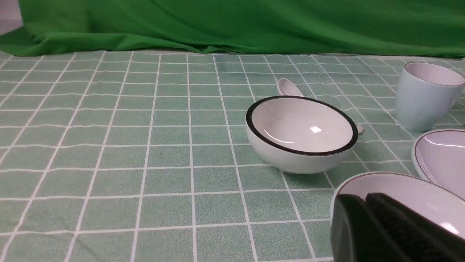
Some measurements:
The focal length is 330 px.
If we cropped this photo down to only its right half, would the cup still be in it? yes
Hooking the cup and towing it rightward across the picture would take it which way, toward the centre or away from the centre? away from the centre
